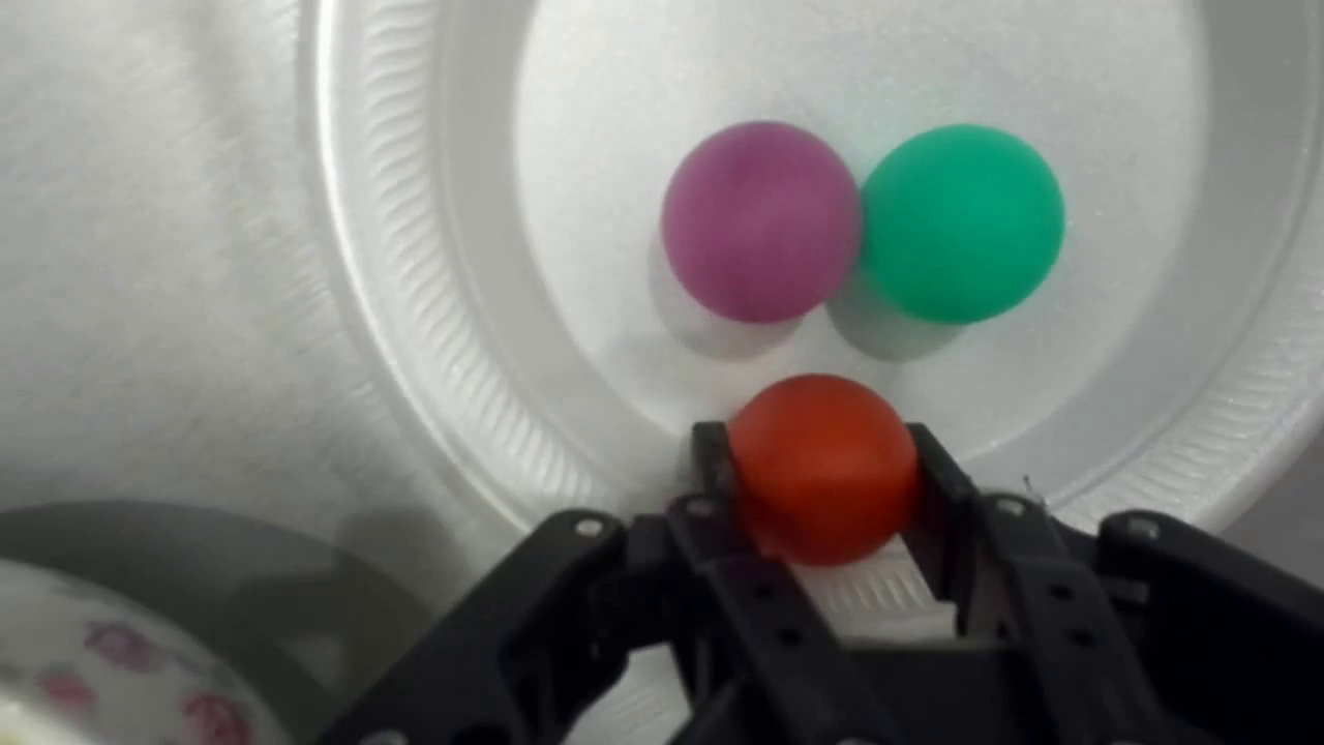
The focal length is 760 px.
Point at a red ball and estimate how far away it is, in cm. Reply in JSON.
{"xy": [823, 486], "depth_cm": 13.9}
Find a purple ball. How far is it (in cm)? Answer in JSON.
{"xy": [762, 222], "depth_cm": 13.0}
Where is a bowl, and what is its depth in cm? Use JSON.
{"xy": [114, 662], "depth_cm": 12.6}
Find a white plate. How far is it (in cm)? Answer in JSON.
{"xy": [454, 351], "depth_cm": 15.9}
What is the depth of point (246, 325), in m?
0.171
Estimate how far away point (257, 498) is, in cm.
18.1
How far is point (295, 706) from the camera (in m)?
0.195
